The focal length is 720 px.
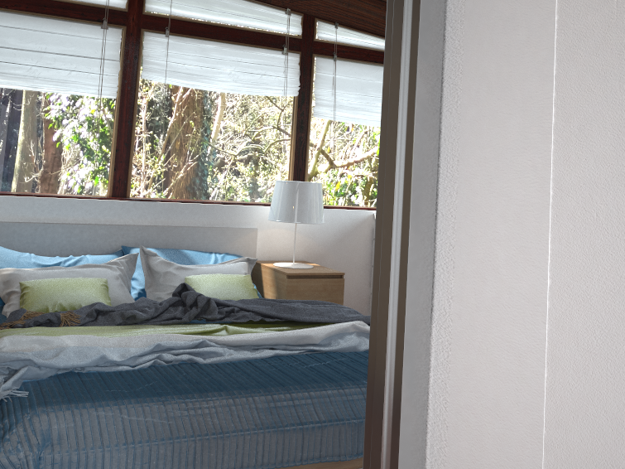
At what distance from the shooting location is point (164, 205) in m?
5.01

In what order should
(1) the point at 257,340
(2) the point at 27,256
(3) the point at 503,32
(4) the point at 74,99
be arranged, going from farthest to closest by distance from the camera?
(4) the point at 74,99 → (2) the point at 27,256 → (1) the point at 257,340 → (3) the point at 503,32

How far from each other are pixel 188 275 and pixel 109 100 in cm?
139

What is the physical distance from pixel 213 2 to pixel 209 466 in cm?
348

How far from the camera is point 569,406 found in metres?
0.89

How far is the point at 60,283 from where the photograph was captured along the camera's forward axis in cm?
402

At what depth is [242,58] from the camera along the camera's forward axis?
5269 millimetres

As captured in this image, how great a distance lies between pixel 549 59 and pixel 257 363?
8.74 feet

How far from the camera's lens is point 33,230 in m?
4.61

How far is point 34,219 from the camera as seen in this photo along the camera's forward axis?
4.64m

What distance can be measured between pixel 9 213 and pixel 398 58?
4.03m

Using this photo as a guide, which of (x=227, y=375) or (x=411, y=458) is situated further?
(x=227, y=375)

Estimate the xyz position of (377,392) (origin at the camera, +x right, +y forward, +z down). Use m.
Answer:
(0.10, 1.15, 0.23)

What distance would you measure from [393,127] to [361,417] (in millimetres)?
2104

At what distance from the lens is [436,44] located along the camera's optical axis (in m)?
1.08

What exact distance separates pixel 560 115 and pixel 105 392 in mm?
2339

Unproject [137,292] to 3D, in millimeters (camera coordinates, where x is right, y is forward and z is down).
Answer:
(-1080, 4600, 350)

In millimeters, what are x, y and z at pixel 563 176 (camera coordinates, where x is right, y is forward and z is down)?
(306, 884, -71)

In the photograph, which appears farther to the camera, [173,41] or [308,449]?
[173,41]

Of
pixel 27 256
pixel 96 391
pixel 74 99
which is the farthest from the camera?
pixel 74 99

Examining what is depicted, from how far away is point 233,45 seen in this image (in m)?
5.23

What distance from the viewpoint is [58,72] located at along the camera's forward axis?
15.4 feet

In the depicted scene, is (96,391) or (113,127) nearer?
(96,391)
